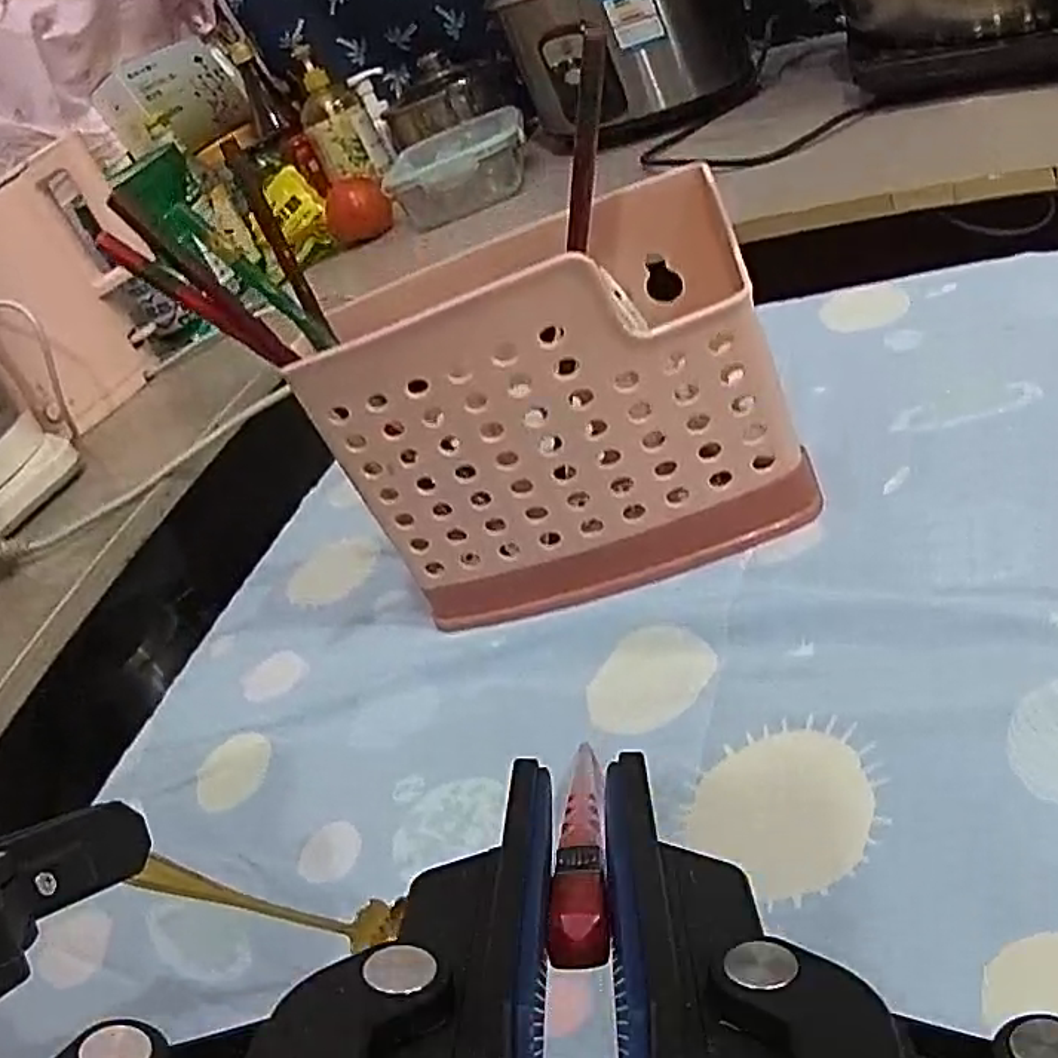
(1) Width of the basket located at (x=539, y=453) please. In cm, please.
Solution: 17.9 cm
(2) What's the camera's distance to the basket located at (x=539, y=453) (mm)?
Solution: 364 mm
